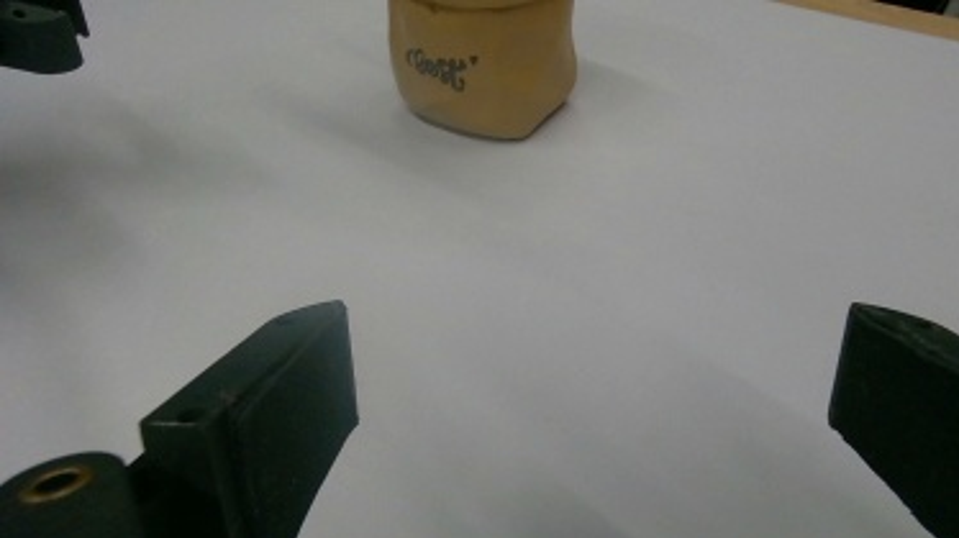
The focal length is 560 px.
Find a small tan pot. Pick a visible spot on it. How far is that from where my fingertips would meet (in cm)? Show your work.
Where the fingertips would meet: pixel (586, 339), depth ≈ 11.2 cm
Small tan pot: pixel (485, 60), depth ≈ 22.2 cm
Forward = object depth − fingertip depth = 22.2 − 11.2 = 11.0 cm
Right of the fingertips ≈ -3.1 cm
Down from the fingertips ≈ -10.5 cm
Total distance = √(forward² + right² + down²) = √(11.0² + (-3.1)² + (-10.5)²) = 15.5 cm
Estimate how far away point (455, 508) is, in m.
0.14
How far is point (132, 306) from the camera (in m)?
0.19
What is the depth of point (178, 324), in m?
0.19
